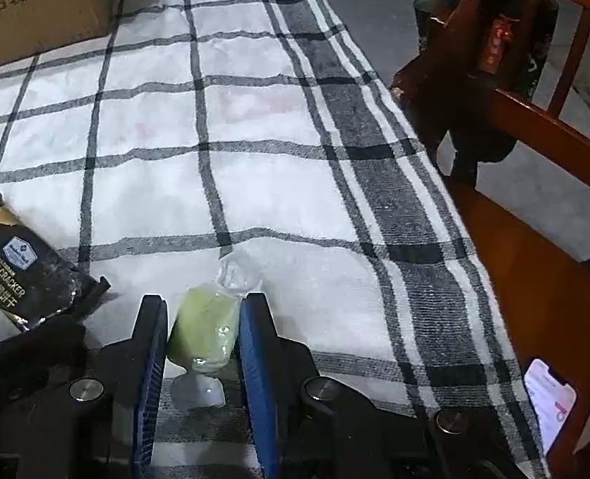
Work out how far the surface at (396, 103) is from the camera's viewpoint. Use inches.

7.7 in

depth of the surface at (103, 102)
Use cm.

20.4 cm

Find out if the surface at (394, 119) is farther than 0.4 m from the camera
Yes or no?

no

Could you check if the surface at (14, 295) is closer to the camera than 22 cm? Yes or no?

yes

